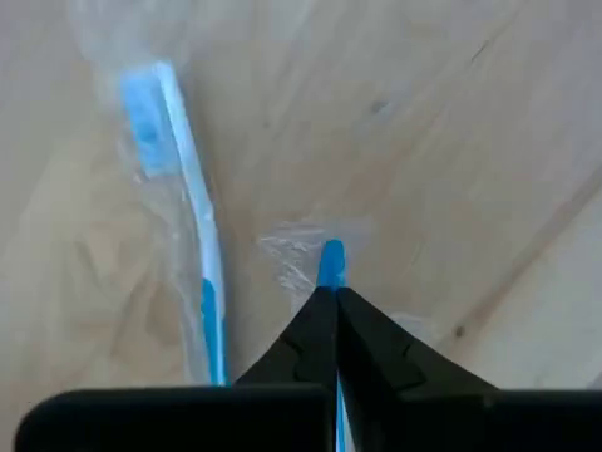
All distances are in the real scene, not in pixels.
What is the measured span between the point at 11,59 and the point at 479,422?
0.158m

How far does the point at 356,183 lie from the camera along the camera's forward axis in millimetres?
126

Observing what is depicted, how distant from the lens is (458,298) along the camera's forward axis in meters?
0.132

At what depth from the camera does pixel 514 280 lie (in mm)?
129

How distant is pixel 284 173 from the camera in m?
0.128

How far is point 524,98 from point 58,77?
14.2cm

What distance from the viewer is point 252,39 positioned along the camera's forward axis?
0.392 ft

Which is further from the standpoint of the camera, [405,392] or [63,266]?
[63,266]

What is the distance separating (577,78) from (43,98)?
162 millimetres

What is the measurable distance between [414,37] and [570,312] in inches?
3.85

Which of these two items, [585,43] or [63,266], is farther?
[63,266]

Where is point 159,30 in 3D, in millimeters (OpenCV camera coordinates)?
(-43, -59, 121)

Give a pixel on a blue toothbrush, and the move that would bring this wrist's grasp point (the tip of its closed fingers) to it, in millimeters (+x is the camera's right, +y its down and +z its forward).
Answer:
(331, 263), offset (2, -8, 23)

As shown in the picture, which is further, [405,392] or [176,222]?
[176,222]

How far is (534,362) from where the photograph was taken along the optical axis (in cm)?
13.4

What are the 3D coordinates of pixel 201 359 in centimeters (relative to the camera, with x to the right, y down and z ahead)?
(-3.6, 4.8, 14.6)

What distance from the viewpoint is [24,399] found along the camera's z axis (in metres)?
0.158

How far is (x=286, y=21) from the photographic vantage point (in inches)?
4.63
